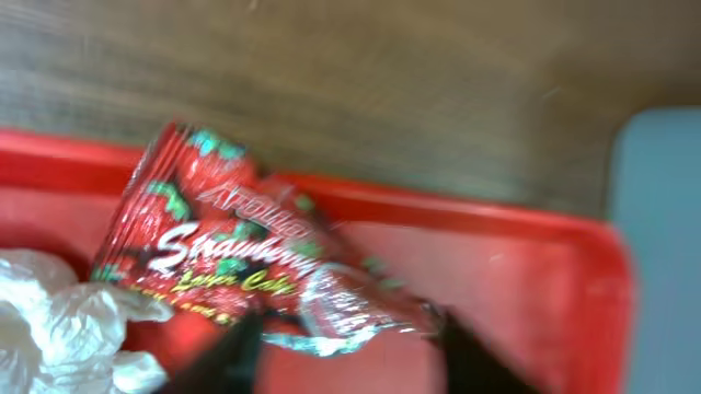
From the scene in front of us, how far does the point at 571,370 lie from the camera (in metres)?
0.21

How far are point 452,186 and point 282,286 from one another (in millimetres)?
99

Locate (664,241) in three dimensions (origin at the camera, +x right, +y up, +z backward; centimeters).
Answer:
(16.6, -2.3, -18.7)

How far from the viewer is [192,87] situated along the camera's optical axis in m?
0.12

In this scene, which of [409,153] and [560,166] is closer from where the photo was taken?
[409,153]

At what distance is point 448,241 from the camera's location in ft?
0.55

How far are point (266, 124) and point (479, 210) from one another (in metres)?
0.10

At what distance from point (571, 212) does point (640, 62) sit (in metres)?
0.12

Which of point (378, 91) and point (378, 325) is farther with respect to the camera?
point (378, 91)

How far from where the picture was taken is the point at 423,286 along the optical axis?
0.16 m

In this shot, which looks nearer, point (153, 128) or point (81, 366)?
point (81, 366)

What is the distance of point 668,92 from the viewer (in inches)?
9.74

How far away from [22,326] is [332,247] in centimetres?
8.0

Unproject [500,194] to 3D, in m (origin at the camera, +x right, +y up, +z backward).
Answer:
(0.077, 0.002, -0.185)

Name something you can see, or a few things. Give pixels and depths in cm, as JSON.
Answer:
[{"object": "white tissue", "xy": [56, 323], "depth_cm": 8.6}, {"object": "red-and-white snack wrapper", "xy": [240, 257], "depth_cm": 10.8}]

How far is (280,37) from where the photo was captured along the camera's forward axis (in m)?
0.13

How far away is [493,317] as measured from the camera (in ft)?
0.61

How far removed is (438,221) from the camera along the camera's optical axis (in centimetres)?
15.8
